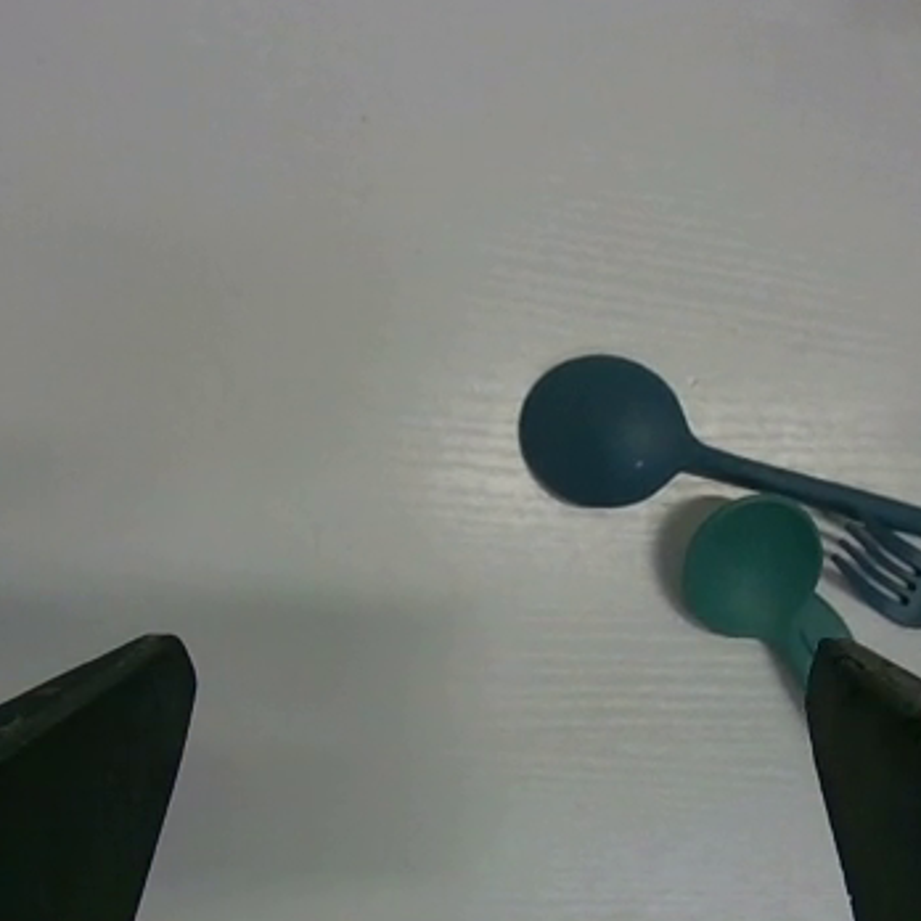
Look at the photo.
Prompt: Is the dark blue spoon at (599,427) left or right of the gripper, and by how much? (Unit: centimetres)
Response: 2.4 centimetres to the right

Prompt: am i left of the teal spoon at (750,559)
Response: yes

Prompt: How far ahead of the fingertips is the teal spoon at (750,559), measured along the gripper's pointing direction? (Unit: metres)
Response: 0.097 metres

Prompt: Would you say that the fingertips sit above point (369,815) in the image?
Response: yes

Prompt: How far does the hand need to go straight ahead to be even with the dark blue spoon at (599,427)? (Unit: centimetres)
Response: 11.9 centimetres

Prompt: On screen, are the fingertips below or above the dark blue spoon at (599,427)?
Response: below

